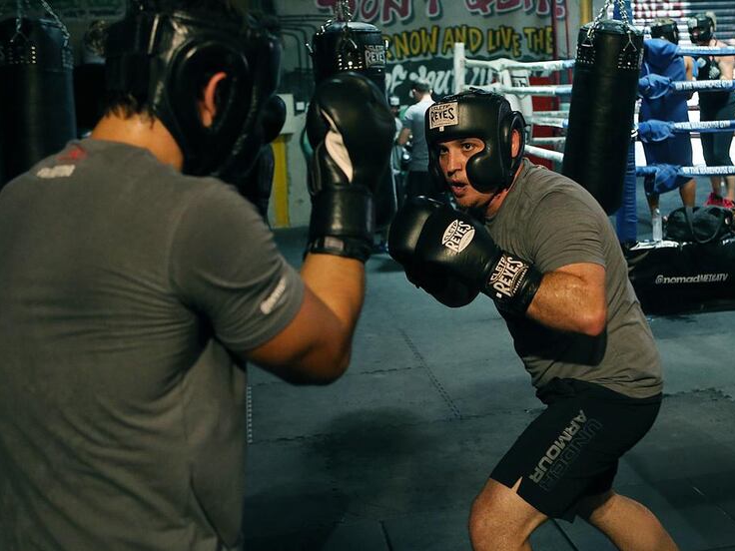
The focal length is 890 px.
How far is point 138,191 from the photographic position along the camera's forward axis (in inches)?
45.8

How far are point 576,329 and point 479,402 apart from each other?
2210 mm

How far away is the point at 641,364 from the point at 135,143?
151 centimetres

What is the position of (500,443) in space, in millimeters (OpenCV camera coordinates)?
(563, 710, 3742)

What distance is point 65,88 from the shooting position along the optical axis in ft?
13.9

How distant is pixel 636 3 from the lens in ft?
46.0

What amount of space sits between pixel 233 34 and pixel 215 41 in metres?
0.04

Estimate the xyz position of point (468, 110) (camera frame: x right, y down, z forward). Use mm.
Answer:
(282, -460, 2466)

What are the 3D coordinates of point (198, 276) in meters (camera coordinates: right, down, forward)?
(-0.22, 0.00, 1.14)

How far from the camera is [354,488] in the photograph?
3377 millimetres

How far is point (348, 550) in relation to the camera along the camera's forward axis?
2.91m

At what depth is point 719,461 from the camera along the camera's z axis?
11.4 ft

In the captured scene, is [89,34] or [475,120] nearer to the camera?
[89,34]

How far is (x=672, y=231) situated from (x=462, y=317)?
148 cm

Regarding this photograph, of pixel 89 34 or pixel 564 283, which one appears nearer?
pixel 89 34

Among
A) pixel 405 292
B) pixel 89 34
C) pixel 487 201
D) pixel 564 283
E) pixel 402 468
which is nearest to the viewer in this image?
pixel 89 34

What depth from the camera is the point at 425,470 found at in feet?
11.5

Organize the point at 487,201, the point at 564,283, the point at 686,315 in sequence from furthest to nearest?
the point at 686,315 → the point at 487,201 → the point at 564,283

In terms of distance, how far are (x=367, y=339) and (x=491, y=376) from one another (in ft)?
3.63

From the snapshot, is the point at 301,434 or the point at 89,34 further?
the point at 301,434

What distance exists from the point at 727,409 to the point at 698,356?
0.85 metres

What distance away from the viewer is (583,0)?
8656 mm

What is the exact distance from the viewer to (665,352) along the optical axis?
16.1 feet
